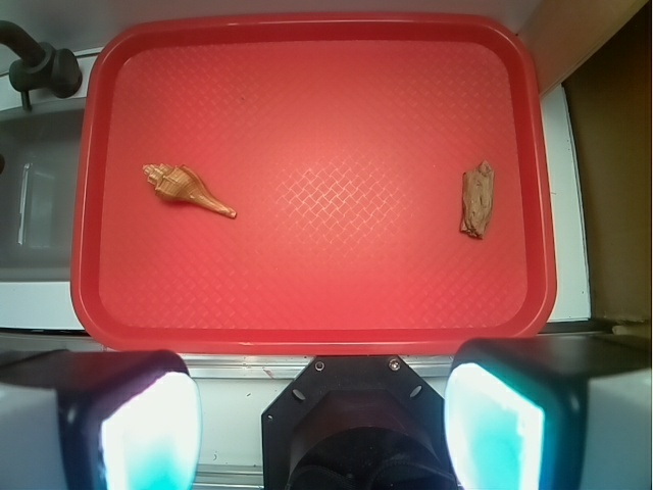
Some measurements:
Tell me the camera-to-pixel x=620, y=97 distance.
0.258m
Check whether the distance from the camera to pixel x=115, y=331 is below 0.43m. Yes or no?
Yes
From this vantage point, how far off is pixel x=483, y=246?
0.306m
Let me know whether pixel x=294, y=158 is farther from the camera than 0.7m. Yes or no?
No
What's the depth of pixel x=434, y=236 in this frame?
0.307m
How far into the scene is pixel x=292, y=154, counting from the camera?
0.314m
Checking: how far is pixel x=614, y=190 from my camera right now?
0.278m
